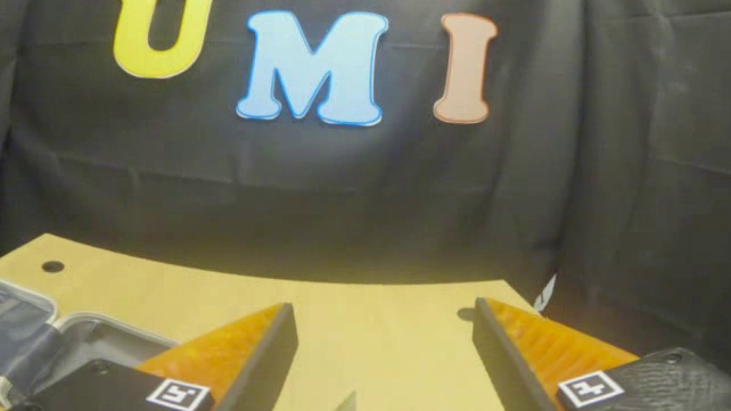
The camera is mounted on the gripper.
Query: The surface at x=366, y=202 — depth?
Result: Around 90.1 cm.
Query: Let me know the depth of the surface at x=255, y=21.
Result: Around 77.4 cm.
Query: Depth to the surface at x=686, y=141, please.
Result: Around 60.6 cm.
Query: Depth of the surface at x=436, y=366 from the viewer?
Result: Around 55.8 cm.
Query: Can you tell me which is farther away, the surface at x=489, y=394 or the surface at x=432, y=34?
Result: The surface at x=432, y=34.
